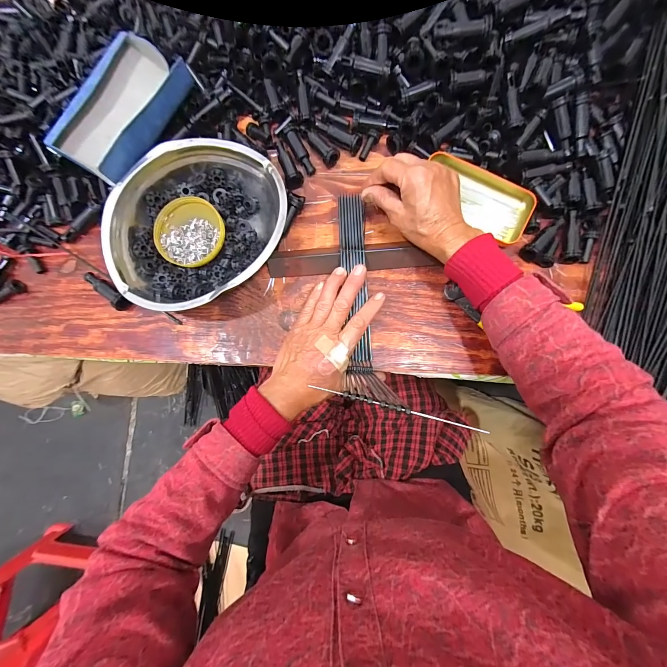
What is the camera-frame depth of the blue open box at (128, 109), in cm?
36.1
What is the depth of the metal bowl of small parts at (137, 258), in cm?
36.8
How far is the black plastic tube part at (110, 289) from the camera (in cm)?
38.8
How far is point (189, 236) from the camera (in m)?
0.370
